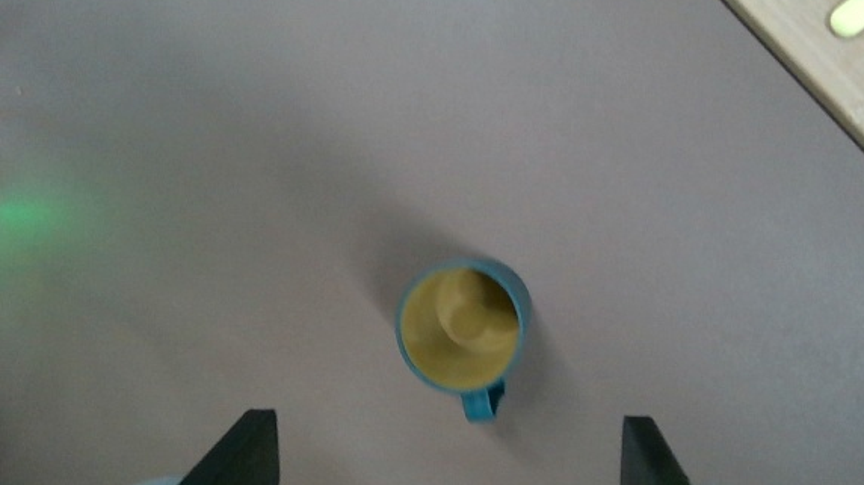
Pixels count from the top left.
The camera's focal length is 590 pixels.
Which is horizontally closer to the left edge of the image, the cup or the handle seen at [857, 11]?
the cup

If the gripper must move toward the handle, should it shift right or left in the camera image?
right

If you index the photo as a matrix with rows counted from the top, does the handle sit in an earlier row than the cup?
yes

